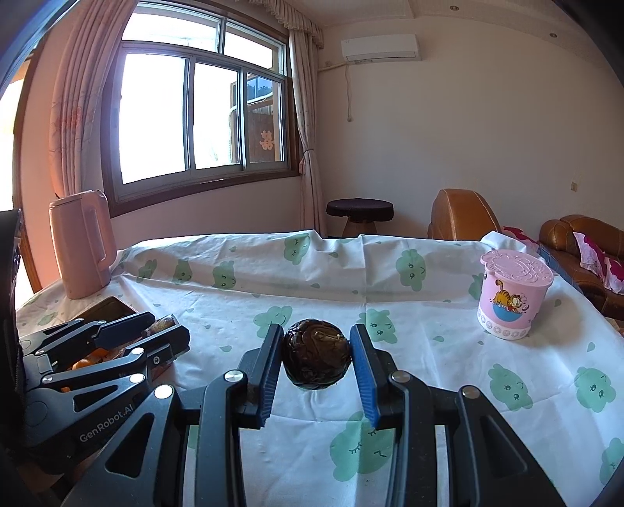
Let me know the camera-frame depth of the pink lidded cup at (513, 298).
About 192 mm.

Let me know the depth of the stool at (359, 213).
About 1902 mm.

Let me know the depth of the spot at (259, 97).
About 1722 mm.

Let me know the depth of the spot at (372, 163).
About 2181 mm.

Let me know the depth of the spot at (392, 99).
About 1825 mm.

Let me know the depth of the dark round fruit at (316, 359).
About 106 mm.

